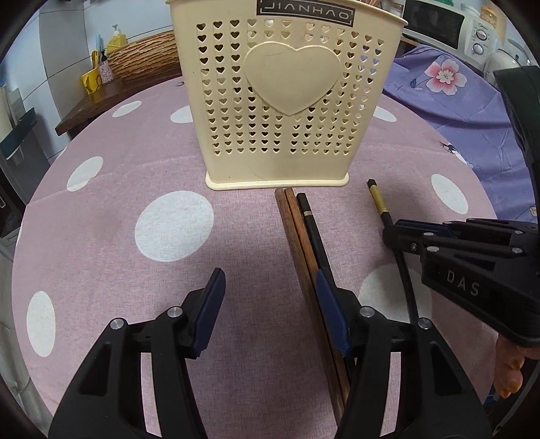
Input: Who's closer to the camera, pixel x=191, y=272 or pixel x=297, y=50? Use a full sentence.
Output: Out of pixel x=191, y=272 and pixel x=297, y=50, closest to the camera is pixel x=297, y=50.
Input: Who's closer to the camera, the cream utensil holder @ x=290, y=101 or the plain black chopstick @ x=312, y=222? Use a full sentence.
Output: Out of the cream utensil holder @ x=290, y=101 and the plain black chopstick @ x=312, y=222, closest to the camera is the cream utensil holder.
Input: Who's closer to the camera, the pink dotted tablecloth @ x=135, y=169 or pixel x=156, y=56? Use a full sentence.
Output: Out of the pink dotted tablecloth @ x=135, y=169 and pixel x=156, y=56, closest to the camera is the pink dotted tablecloth @ x=135, y=169.
Input: Who's closer to the camera, pixel x=115, y=82 or pixel x=107, y=174? Use a full sentence.
Output: Out of pixel x=115, y=82 and pixel x=107, y=174, closest to the camera is pixel x=107, y=174.
Input: What's the z-distance of pixel x=199, y=182 from the camera? In cm, please. A rough figure will do. Tell me briefly.
Output: The camera sees pixel x=199, y=182 at a depth of 18cm.
